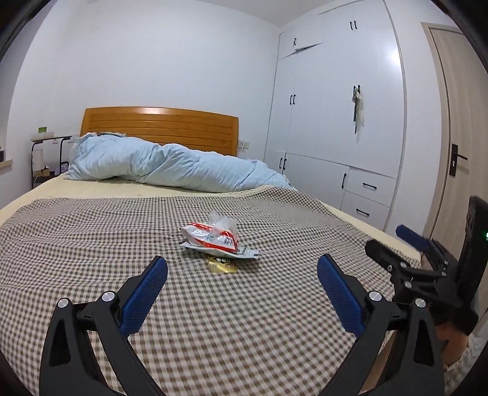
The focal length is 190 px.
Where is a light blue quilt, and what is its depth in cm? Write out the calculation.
Pixel: (171, 164)
Opposite edges: (180, 188), (183, 146)
Apparent span = √((183 − 180)² + (188 − 146)²) = 42 px
True span ≈ 21.5 cm
Distance = focal length × true span ÷ apparent span = 190 × 21.5 ÷ 42 = 97.3 cm
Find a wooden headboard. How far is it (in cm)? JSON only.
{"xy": [159, 125], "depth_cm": 167.1}
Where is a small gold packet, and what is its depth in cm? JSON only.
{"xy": [222, 266], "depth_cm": 36.5}
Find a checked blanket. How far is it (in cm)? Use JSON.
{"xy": [91, 244], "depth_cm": 34.1}
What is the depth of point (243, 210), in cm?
75.2
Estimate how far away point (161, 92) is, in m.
1.61
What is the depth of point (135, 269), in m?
0.31
